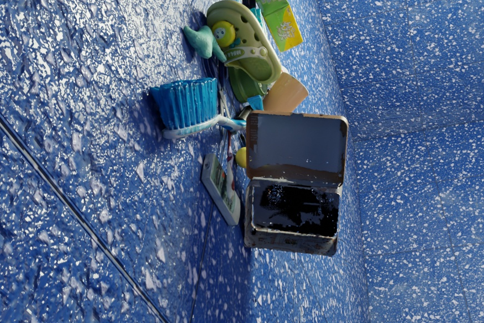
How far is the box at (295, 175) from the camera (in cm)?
91.8
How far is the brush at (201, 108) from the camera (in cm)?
80.1
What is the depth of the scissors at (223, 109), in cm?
94.8
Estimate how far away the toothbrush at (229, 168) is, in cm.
87.6
